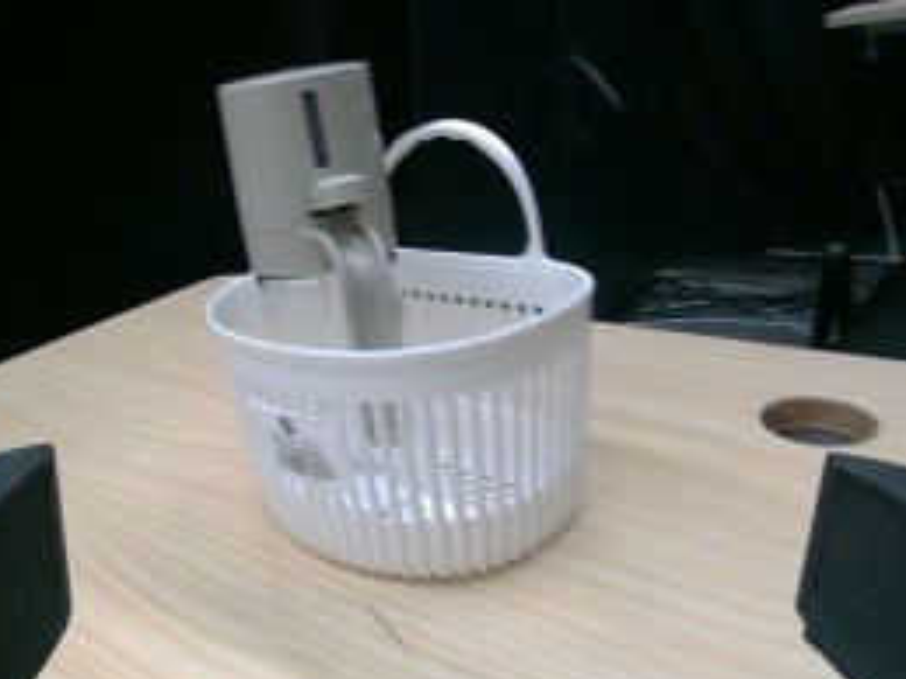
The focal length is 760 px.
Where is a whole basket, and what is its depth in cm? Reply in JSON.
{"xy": [414, 428], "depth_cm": 26.0}
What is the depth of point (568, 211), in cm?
169.2
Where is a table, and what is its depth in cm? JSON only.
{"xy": [820, 421], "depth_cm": 38.3}
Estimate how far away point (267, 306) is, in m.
0.316
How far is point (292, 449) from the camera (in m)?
0.291
